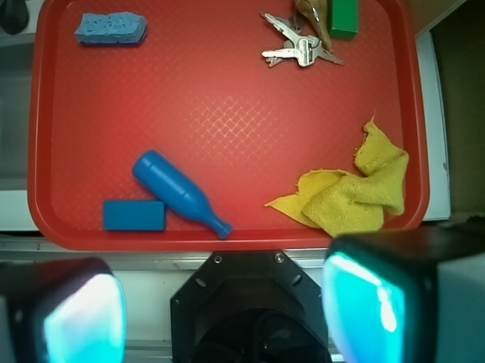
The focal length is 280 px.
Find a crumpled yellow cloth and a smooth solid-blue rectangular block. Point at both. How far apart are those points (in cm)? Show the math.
Crumpled yellow cloth: at (349, 193), depth ≈ 26.6 cm
Smooth solid-blue rectangular block: at (133, 216), depth ≈ 26.9 cm
Offset in the image plane ≈ 21.1 cm
Depth offset = 26.9 - 26.6 = 0.3 cm
Distance = √(offset in the image plane² + depth offset²) = √(21.1² + 0.3²) = 21.1 cm
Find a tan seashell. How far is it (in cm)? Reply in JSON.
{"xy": [310, 6], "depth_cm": 27.8}
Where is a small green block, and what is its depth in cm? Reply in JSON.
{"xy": [344, 9], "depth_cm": 28.5}
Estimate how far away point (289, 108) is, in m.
0.291
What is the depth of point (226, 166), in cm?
28.6
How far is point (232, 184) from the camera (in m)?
0.285
